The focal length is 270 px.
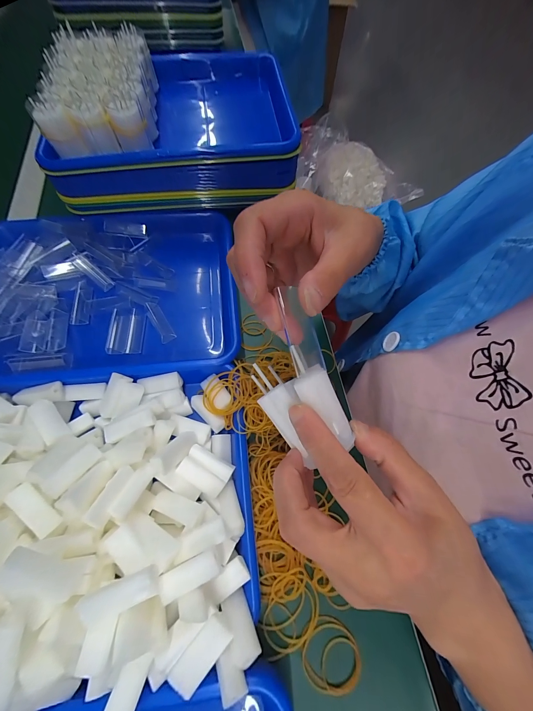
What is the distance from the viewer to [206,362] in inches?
11.90

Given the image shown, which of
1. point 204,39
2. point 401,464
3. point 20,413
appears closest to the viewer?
point 401,464

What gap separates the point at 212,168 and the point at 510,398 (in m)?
0.394

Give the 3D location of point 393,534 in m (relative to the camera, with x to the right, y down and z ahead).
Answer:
(0.057, 0.081, 0.123)

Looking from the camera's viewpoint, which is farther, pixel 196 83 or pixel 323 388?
pixel 196 83

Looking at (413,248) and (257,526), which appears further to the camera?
(413,248)

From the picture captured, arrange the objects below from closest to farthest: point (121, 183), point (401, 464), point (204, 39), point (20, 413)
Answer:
point (401, 464) → point (20, 413) → point (121, 183) → point (204, 39)

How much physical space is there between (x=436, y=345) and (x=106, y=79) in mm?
484

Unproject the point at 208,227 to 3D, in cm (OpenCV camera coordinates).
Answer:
(-8.8, -19.3, 40.9)

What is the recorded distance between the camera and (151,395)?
296 millimetres

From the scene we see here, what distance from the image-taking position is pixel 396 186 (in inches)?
55.62

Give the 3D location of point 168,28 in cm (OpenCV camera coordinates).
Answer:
(-21.2, -70.4, 58.5)

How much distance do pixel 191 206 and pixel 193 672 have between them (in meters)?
0.485

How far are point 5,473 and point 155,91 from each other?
1.799 feet

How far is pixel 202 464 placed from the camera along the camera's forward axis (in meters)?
0.255

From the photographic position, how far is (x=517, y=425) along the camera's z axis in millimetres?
160

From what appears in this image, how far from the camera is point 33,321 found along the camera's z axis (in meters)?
0.327

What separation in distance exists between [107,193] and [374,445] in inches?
17.10

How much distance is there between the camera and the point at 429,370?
0.720ft

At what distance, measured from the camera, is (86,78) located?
337 millimetres

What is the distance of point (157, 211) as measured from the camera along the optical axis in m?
0.391

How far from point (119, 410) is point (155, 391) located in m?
0.038

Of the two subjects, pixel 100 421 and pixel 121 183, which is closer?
pixel 100 421
